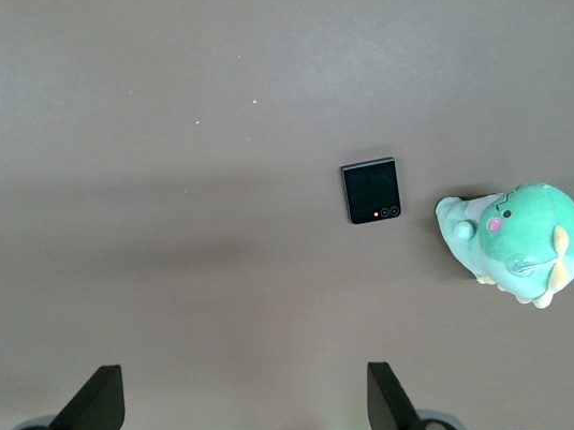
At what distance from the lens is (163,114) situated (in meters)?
0.564

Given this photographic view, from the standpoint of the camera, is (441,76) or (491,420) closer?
(441,76)

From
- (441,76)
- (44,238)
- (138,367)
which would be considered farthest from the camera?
(138,367)

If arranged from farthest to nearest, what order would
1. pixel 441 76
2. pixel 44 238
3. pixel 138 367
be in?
pixel 138 367 > pixel 44 238 > pixel 441 76

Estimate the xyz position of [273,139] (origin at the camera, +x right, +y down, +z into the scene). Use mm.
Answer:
(-20, -103, 572)

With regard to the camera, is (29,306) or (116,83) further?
(29,306)

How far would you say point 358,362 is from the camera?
652 mm

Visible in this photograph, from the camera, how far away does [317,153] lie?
0.577 m

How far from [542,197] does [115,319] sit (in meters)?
0.596

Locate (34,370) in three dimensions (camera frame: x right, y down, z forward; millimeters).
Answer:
(-415, 256, 660)

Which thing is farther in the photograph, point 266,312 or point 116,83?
point 266,312

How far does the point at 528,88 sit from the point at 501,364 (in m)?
0.411

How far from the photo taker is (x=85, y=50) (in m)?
0.544

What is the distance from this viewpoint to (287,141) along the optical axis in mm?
573

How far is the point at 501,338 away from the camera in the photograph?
64.1 cm

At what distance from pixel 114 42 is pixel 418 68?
40.3 centimetres

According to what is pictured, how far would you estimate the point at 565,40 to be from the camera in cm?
54.0

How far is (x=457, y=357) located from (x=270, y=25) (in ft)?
1.835

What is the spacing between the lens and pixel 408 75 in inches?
21.73

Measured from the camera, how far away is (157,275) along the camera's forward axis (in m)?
0.619

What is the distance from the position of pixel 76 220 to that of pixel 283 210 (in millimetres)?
306

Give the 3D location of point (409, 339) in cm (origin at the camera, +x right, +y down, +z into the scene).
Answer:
(18.8, 19.2, 64.2)
